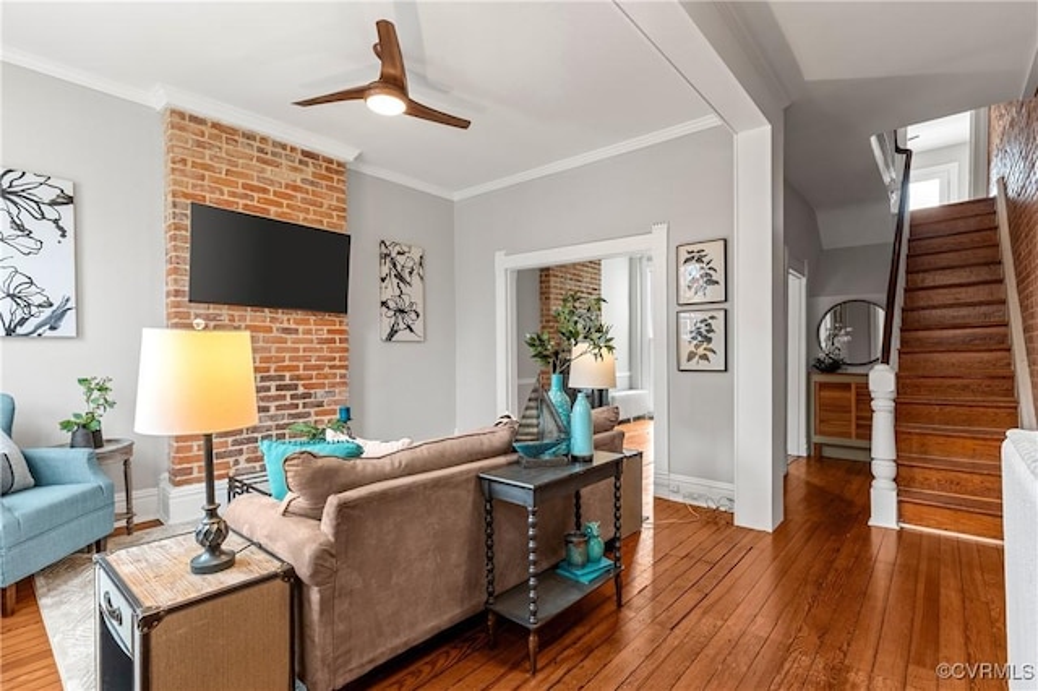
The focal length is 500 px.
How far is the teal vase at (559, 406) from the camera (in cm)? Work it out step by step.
Opposite edges: (552, 373), (568, 431)
True span: about 29.4 cm
Apparent span = sqrt((568 - 552)^2 + (431 - 373)^2) = 60 px
Depth = focal length * true span / apparent span = 500 * 29.4 / 60 = 245.0 cm
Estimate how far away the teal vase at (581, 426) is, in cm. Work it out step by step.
Opposite edges: (581, 391), (581, 461)
True span: about 31.5 cm
Apparent span = 461 - 391 = 70 px
Depth = focal length * true span / apparent span = 500 * 31.5 / 70 = 225.0 cm
